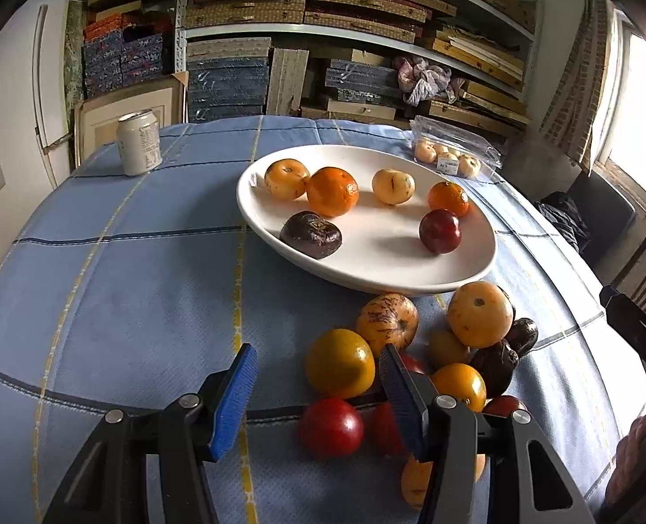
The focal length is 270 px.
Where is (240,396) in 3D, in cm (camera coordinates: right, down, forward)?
(-3.1, 4.9, 8.8)

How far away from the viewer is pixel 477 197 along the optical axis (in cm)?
38.4

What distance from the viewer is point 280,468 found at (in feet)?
0.351

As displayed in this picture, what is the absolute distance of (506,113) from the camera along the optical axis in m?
1.099

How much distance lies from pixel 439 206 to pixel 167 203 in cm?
29.8

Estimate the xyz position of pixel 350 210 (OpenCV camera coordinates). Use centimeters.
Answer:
(2.8, -5.2, 27.1)

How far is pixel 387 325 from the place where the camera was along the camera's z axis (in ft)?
0.477

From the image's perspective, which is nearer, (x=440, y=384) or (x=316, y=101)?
(x=440, y=384)

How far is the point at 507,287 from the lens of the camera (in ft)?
0.767

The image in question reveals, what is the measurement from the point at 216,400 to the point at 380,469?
0.330 feet

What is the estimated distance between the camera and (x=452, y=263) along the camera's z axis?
0.744 feet

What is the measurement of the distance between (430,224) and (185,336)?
0.696 ft

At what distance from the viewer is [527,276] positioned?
25.3 cm

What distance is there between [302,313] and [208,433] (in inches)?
4.86

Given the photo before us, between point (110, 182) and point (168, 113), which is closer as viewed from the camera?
point (110, 182)

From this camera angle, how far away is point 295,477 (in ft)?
0.344

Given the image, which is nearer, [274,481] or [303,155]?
[274,481]

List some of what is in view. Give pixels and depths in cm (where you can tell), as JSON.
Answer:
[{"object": "round orange fruit", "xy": [340, 364], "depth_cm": 12.5}, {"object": "red fruit", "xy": [331, 427], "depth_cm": 10.5}, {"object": "pale drink can", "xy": [139, 142], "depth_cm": 27.7}, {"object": "light blue checked cloth", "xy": [120, 298], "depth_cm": 16.6}, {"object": "wide white oval ceramic dish", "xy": [472, 269]}]
